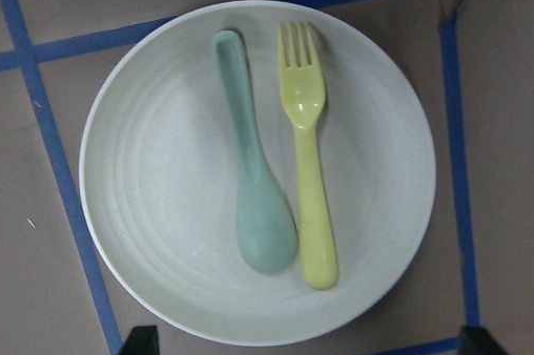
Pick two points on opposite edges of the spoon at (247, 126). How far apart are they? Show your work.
Actual size ≈ 15.3 cm
Edge pixels: (232, 30), (272, 272)
Apparent size = √((272 - 232)² + (272 - 30)²) = 245 px
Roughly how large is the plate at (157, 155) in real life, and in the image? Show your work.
Actual size ≈ 20.4 cm
Edge pixels: (79, 172), (434, 172)
Apparent size = 434 - 79 = 355 px
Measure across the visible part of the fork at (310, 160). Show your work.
Actual size ≈ 16.2 cm
Edge pixels: (294, 22), (326, 288)
Apparent size = √((326 - 294)² + (288 - 22)²) = 268 px
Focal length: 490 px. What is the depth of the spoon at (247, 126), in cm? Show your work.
Depth = focal length × actual size / apparent size = 490 × 15.3 / 245 = 30.6 cm
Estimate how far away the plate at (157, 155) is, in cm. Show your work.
Depth = focal length × actual size / apparent size = 490 × 20.4 / 355 = 28.2 cm
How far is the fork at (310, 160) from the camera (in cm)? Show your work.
Depth = focal length × actual size / apparent size = 490 × 16.2 / 268 = 29.6 cm
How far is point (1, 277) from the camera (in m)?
0.316
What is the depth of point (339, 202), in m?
0.312
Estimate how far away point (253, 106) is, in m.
0.290
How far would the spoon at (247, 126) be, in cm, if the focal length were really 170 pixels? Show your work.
Depth = focal length × actual size / apparent size = 170 × 15.3 / 245 = 10.6 cm
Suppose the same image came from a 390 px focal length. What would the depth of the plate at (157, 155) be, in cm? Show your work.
Depth = focal length × actual size / apparent size = 390 × 20.4 / 355 = 22.4 cm
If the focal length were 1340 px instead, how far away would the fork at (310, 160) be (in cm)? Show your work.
Depth = focal length × actual size / apparent size = 1340 × 16.2 / 268 = 81.0 cm
